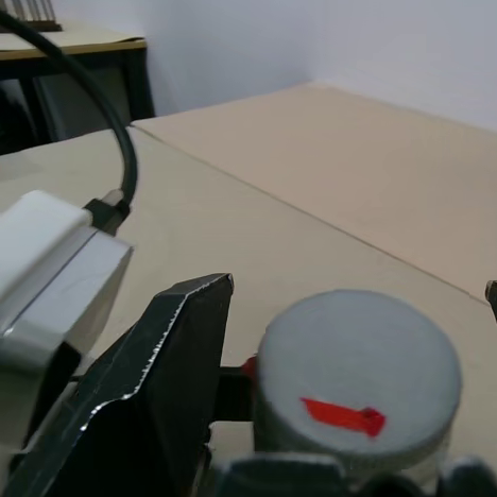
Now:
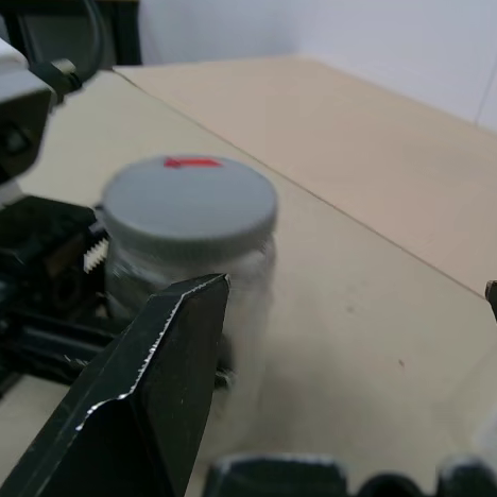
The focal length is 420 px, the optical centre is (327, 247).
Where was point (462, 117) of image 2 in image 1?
[496, 130]
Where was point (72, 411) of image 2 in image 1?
on the gripper
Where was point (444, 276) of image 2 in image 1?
out of view
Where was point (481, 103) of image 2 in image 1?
out of view
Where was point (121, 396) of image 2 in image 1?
on the gripper
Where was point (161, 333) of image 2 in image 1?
on the gripper
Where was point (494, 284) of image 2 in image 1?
on the gripper
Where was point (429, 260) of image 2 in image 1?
out of view
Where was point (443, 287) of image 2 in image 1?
out of view
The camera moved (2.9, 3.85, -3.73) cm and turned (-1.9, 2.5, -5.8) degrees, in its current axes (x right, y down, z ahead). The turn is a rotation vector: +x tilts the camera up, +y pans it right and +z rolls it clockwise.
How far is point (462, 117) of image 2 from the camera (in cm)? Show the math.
Match in image 1: (496, 130)
Lens distortion: small
Corrected for the turn = (496, 130) rotated by (1.9, -2.5, 5.8) degrees = (488, 134)
Shift in x = 488 - 462 = 26 px
Pixels from centre = 488 - 327 = 161 px
Depth = (focal length * move right - pixels from centre * move ahead) / shift = (420 * 2.9 - 161 * (-3.73)) / 26 = (1218 - (-600.53)) / 26 = 1818.53 / 26 = 69.9 cm
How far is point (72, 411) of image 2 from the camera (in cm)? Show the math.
Match in image 1: it moves with the camera, so can't triangulate
Depth: about 5.5 cm
